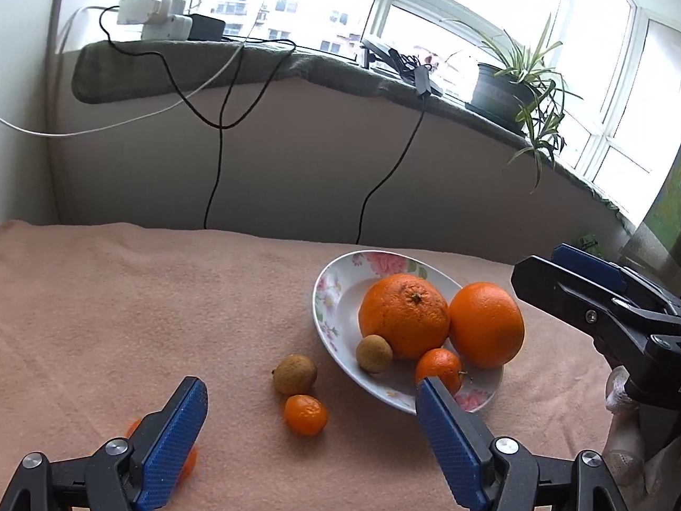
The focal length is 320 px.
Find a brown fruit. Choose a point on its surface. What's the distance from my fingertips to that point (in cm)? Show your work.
Where the fingertips would meet: pixel (310, 377), depth ≈ 13.1 cm
Brown fruit: pixel (296, 375), depth ≈ 20.5 cm
Forward = object depth − fingertip depth = 20.5 − 13.1 = 7.4 cm
Right of the fingertips ≈ -1.0 cm
Down from the fingertips ≈ 1.8 cm
Straight-line distance = √(forward² + right² + down²) = √(7.4² + (-1.0)² + 1.8²) = 7.7 cm
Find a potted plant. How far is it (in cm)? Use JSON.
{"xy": [523, 94], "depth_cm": 39.4}
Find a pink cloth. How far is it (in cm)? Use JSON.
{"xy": [64, 334], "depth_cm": 19.4}
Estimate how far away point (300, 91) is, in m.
0.361
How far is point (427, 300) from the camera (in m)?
0.228
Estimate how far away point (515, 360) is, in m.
0.294
